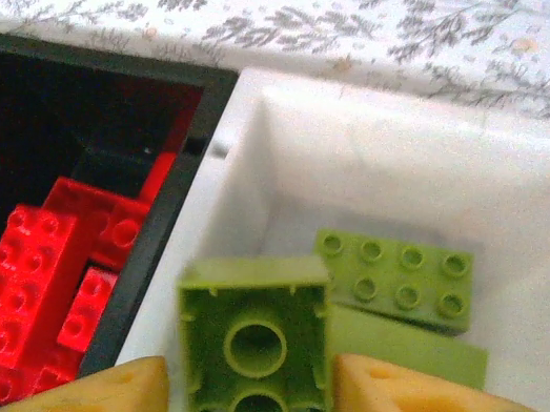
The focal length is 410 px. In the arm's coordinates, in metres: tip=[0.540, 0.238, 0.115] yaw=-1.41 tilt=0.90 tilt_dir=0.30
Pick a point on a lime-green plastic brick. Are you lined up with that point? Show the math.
Lime-green plastic brick: pixel (253, 347)
Spot straight below the gripper: (251, 376)
Offset right in the picture ≈ 0.002 m
Offset up in the picture ≈ 0.006 m
Picture right, in the arm's axes = (cos(yaw), sin(yaw)) = (cos(-1.41), sin(-1.41)) = (0.160, -0.987)
Picture up, in the arm's axes = (-sin(yaw), cos(yaw)) = (0.987, 0.160)
Move = offset right × picture right + offset up × picture up = 0.002 × (0.160, -0.987) + 0.006 × (0.987, 0.160) = (0.006, -0.001) m
New position = tip + move = (0.540, 0.238) + (0.006, -0.001) = (0.546, 0.237) m
Distance to move = √(0.006² + (-0.001)²) = 0.006 m
Lined up (within 0.02 m)? 0.006 < 0.02, so yes
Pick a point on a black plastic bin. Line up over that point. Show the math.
Black plastic bin: pixel (96, 58)
Spot straight below the gripper: (251, 376)
Offset right in the picture ≈ -0.061 m
Offset up in the picture ≈ 0.122 m
Picture right, in the arm's axes = (cos(yaw), sin(yaw)) = (cos(-1.41), sin(-1.41)) = (0.160, -0.987)
Picture up, in the arm's axes = (-sin(yaw), cos(yaw)) = (0.987, 0.160)
Move = offset right × picture right + offset up × picture up = -0.061 × (0.160, -0.987) + 0.122 × (0.987, 0.160) = (0.111, 0.080) m
New position = tip + move = (0.540, 0.238) + (0.111, 0.080) = (0.651, 0.318) m
Distance to move = √(0.111² + 0.080²) = 0.137 m
Already lined up (within 0.02 m)? 0.137 ≥ 0.02, so no
